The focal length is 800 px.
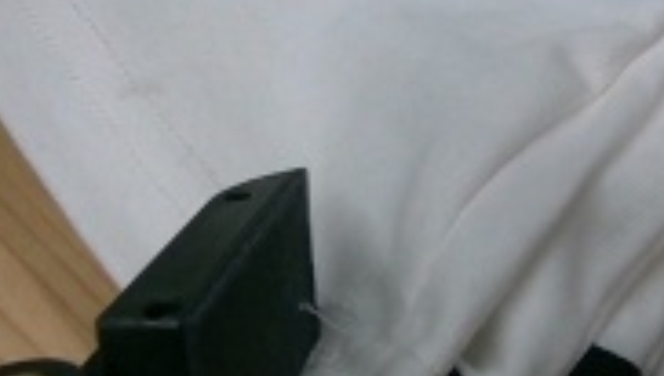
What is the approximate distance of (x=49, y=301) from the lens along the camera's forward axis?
0.456ft

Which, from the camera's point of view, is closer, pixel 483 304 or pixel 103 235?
pixel 483 304

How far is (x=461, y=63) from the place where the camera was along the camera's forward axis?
0.125 metres

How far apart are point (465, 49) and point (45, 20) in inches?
3.41

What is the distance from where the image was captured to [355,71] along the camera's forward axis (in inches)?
5.27

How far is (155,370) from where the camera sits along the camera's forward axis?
0.226 ft

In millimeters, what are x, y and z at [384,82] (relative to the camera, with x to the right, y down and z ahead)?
(9, -17, 129)

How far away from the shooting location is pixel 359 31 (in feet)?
0.465

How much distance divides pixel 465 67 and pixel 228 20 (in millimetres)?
52

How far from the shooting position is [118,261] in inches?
5.02

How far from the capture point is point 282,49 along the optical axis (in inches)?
5.69

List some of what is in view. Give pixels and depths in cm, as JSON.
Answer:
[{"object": "cloth", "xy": [519, 337], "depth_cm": 8.7}]

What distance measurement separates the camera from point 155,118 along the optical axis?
0.460 ft

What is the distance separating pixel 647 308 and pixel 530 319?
0.015 metres

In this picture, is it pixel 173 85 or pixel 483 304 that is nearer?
pixel 483 304

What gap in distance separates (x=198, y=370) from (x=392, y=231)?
0.041 meters

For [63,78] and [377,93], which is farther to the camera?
[63,78]

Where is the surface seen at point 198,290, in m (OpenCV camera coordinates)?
(-0.011, 0.009, 0.072)
